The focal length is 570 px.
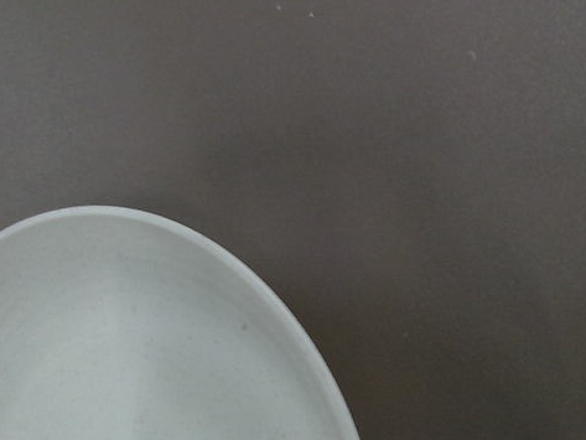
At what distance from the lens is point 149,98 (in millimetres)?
244

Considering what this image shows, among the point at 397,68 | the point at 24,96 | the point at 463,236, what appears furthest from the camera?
the point at 24,96

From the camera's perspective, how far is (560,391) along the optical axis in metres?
0.163

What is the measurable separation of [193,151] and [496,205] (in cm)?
11.7

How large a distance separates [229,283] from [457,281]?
75 millimetres

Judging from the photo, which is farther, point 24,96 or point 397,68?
point 24,96

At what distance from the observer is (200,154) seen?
0.229 metres

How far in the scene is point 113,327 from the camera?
8.26 inches

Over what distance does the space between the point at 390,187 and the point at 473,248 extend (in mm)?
35

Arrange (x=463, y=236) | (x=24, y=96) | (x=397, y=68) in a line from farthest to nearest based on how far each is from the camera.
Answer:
(x=24, y=96)
(x=397, y=68)
(x=463, y=236)

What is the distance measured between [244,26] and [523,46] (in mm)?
107

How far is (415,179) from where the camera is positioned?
193 mm

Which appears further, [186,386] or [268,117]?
[268,117]

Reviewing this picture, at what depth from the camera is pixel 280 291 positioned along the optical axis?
204 mm

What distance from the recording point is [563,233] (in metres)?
0.171

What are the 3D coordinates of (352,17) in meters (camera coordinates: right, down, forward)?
(0.022, -0.075, 0.214)

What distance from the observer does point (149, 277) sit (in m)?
0.203

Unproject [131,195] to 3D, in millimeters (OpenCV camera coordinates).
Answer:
(-65, -10, 238)

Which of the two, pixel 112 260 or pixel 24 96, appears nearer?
pixel 112 260

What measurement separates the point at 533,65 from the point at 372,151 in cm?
5.9

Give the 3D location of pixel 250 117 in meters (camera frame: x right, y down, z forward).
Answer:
(-0.016, -0.039, 0.223)

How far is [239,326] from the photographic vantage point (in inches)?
7.54
